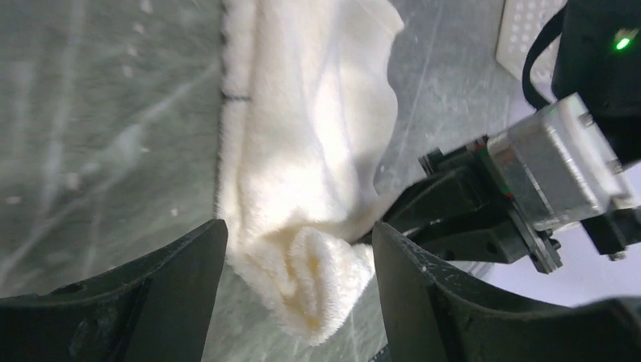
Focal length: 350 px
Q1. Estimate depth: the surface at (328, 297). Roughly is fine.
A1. Approx. 19 centimetres.

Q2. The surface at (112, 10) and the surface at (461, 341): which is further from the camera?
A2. The surface at (112, 10).

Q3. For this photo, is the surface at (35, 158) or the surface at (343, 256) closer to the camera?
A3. The surface at (35, 158).

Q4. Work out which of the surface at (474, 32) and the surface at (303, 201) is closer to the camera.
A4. The surface at (303, 201).

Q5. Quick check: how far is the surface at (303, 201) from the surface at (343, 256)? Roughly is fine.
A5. Approx. 4 centimetres.

